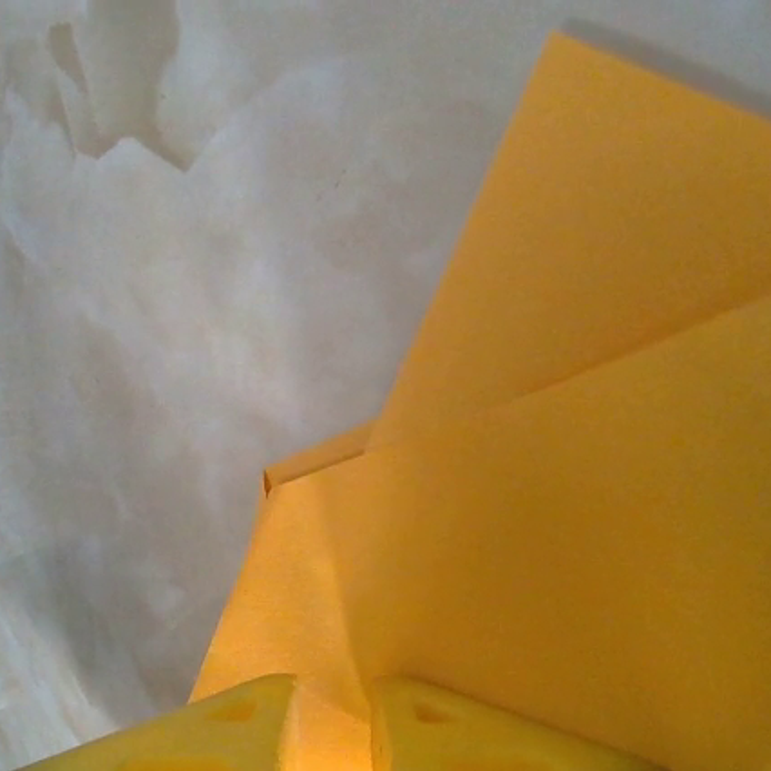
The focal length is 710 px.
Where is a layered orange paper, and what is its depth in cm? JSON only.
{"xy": [621, 516], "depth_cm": 6.4}
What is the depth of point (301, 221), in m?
0.09
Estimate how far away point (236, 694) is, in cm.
8.3
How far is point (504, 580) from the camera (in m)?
0.07
